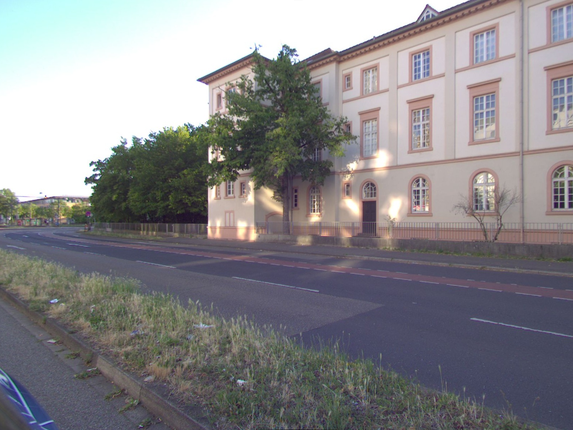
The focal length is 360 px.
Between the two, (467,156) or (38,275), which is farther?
(467,156)

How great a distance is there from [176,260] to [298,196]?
47.2ft

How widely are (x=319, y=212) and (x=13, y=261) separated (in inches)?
712

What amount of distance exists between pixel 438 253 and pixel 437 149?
7301 mm

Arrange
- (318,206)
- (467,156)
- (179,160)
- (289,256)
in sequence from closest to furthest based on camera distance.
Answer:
(289,256), (467,156), (318,206), (179,160)

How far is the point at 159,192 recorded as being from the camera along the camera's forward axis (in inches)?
1348

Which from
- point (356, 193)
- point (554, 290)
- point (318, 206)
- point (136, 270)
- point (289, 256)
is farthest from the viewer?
point (318, 206)

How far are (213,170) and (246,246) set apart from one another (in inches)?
210

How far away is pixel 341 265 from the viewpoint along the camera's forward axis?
43.3 feet

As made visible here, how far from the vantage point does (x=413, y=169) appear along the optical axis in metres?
21.4

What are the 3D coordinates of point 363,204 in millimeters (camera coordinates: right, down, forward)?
(5239, -686, 24070)

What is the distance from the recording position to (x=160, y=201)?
35484 millimetres

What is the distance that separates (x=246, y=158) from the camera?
2267cm

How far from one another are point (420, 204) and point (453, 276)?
16007mm

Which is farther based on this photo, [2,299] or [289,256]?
[289,256]

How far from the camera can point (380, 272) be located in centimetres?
1115

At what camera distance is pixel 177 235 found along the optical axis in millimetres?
33766

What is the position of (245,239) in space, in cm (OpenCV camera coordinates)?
(-290, 173, 2591)

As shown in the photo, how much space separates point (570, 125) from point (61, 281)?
67.2 ft

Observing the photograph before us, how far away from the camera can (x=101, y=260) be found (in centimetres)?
1445

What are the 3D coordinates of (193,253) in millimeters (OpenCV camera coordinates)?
(-4717, 1910, 18333)

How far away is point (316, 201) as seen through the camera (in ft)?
86.9

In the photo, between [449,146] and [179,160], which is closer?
[449,146]
